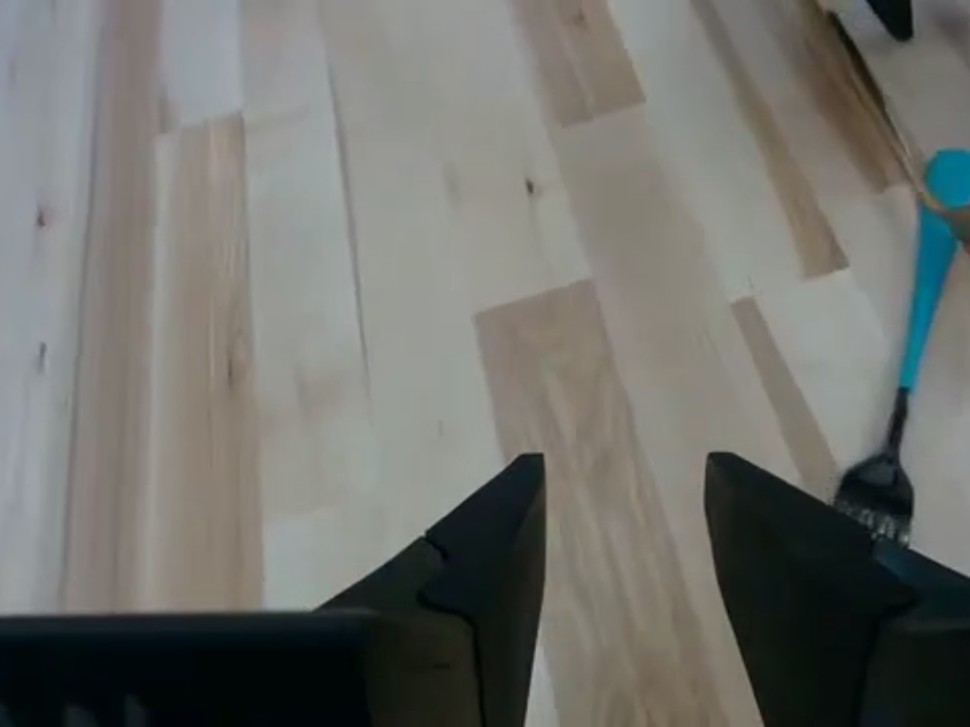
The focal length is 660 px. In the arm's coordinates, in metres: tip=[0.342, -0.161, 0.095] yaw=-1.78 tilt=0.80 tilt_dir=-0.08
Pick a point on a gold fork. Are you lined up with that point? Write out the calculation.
Gold fork: at (966, 221)
Spot straight below the gripper: (646, 572)
Offset right in the picture ≈ 0.117 m
Offset up in the picture ≈ 0.113 m
Picture right, in the arm's axes = (cos(yaw), sin(yaw)) = (cos(-1.78), sin(-1.78)) = (-0.208, -0.978)
Picture up, in the arm's axes = (-sin(yaw), cos(yaw)) = (0.978, -0.208)
Move = offset right * picture right + offset up * picture up = 0.117 * (-0.208, -0.978) + 0.113 * (0.978, -0.208) = (0.086, -0.138) m
New position = tip + move = (0.342, -0.161) + (0.086, -0.138) = (0.428, -0.299) m
Length of the move = sqrt(0.086^2 + (-0.138)^2) = 0.163 m
Lined up (within 0.02 m)? 0.163 >= 0.02, so no
